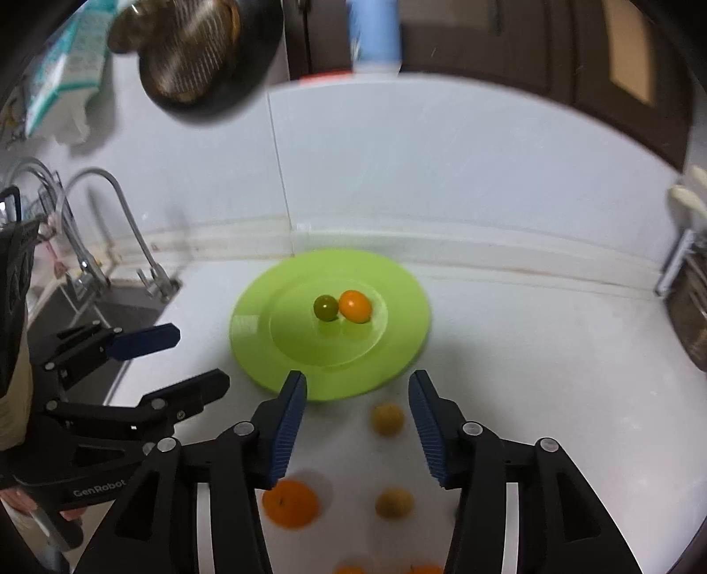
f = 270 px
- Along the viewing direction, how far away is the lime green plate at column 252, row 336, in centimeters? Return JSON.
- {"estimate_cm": 26}
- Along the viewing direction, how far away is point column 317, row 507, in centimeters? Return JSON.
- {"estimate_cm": 15}
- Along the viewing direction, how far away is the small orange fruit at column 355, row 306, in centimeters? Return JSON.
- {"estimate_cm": 25}
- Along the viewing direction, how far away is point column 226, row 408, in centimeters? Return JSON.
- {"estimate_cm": 22}
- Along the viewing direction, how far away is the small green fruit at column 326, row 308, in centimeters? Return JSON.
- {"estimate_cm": 27}
